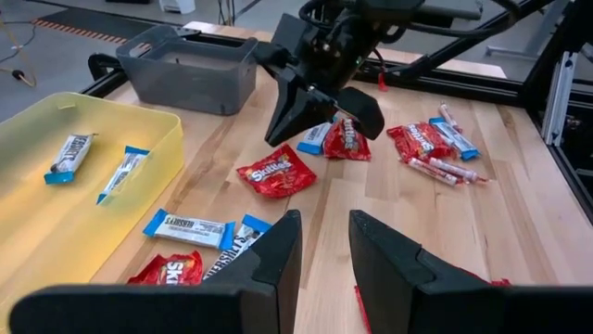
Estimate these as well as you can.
to reach the yellow tray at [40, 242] the gripper should move how much each direction in its frame
In centimeters, please.
Answer: Left by 27.5 cm, then down by 11.8 cm, then forward by 16.2 cm.
